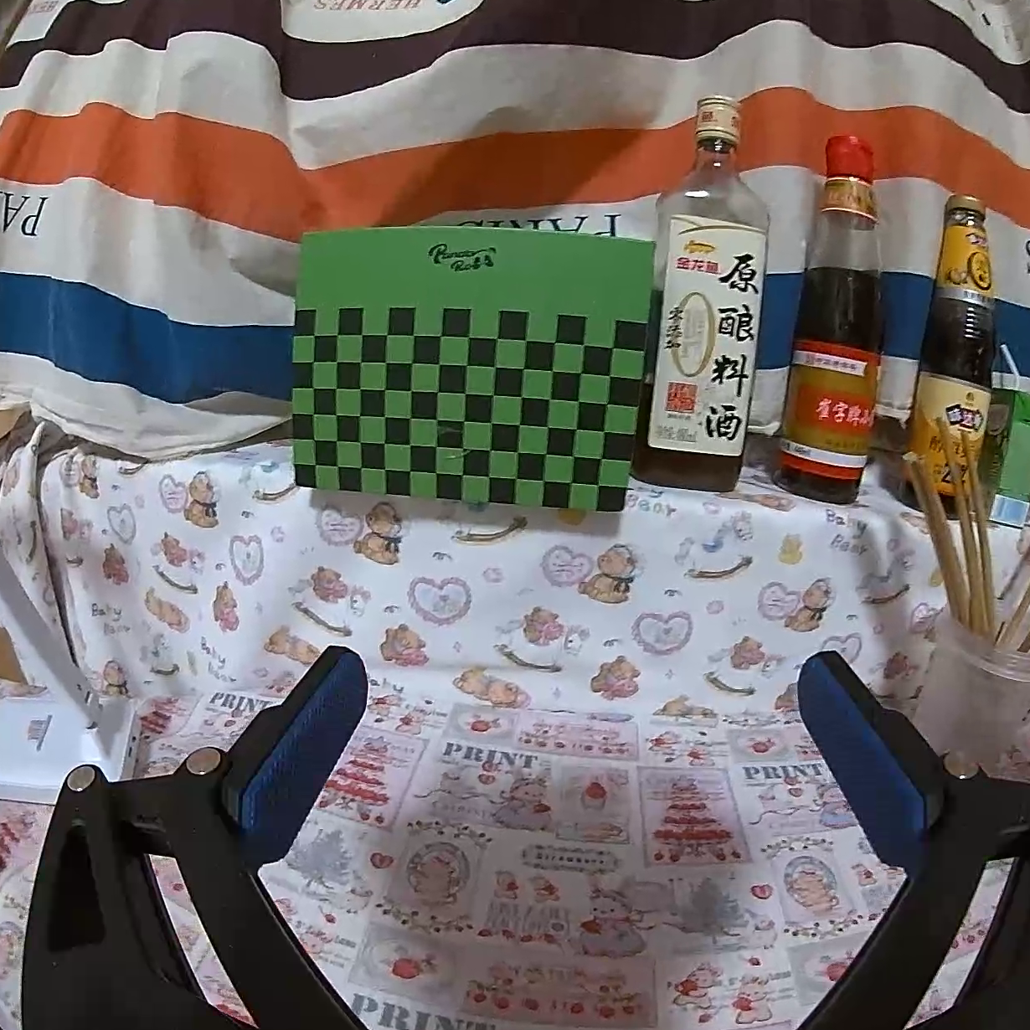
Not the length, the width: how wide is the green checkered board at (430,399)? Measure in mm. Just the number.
92
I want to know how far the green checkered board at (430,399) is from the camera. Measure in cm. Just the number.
23.2
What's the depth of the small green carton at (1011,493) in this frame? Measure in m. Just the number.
0.301
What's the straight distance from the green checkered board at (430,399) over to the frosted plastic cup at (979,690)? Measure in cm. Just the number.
34.4
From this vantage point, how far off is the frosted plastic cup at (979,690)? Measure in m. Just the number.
0.218
